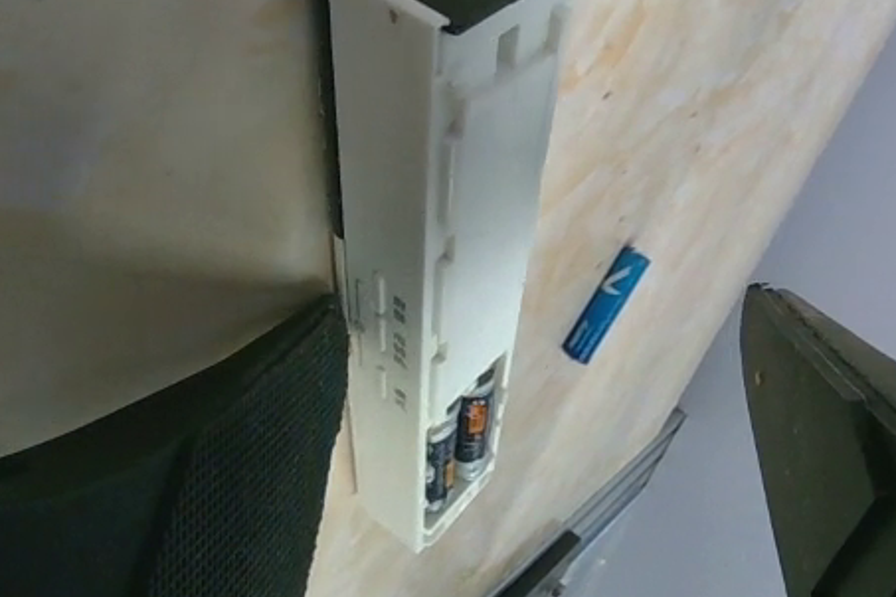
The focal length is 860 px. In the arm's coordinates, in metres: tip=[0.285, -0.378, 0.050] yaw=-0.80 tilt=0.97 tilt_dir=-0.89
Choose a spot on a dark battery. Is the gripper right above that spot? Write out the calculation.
Dark battery: at (475, 402)
Where the gripper would land: (509, 282)
Offset right in the picture: about -0.013 m
Offset up in the picture: about -0.029 m
Picture right, in the arm's axes = (cos(yaw), sin(yaw)) = (cos(-0.80), sin(-0.80)) = (0.697, -0.717)
Picture up, in the arm's axes = (-sin(yaw), cos(yaw)) = (0.717, 0.697)
Move = offset right * picture right + offset up * picture up = -0.013 * (0.697, -0.717) + (-0.029) * (0.717, 0.697) = (-0.030, -0.011) m
New position = tip + move = (0.285, -0.378) + (-0.030, -0.011) = (0.255, -0.389) m
Distance to move = sqrt((-0.030)^2 + (-0.011)^2) = 0.032 m
Lined up (within 0.02 m)? 0.032 >= 0.02, so no
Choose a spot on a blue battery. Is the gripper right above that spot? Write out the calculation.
Blue battery: at (626, 269)
Where the gripper would land: (509, 282)
Offset right in the picture: about 0.080 m
Offset up in the picture: about -0.120 m
Picture right, in the arm's axes = (cos(yaw), sin(yaw)) = (cos(-0.80), sin(-0.80)) = (0.697, -0.717)
Picture up, in the arm's axes = (-sin(yaw), cos(yaw)) = (0.717, 0.697)
Move = offset right * picture right + offset up * picture up = 0.080 * (0.697, -0.717) + (-0.120) * (0.717, 0.697) = (-0.030, -0.141) m
New position = tip + move = (0.285, -0.378) + (-0.030, -0.141) = (0.255, -0.519) m
Distance to move = sqrt((-0.030)^2 + (-0.141)^2) = 0.144 m
Lined up (within 0.02 m)? 0.144 >= 0.02, so no
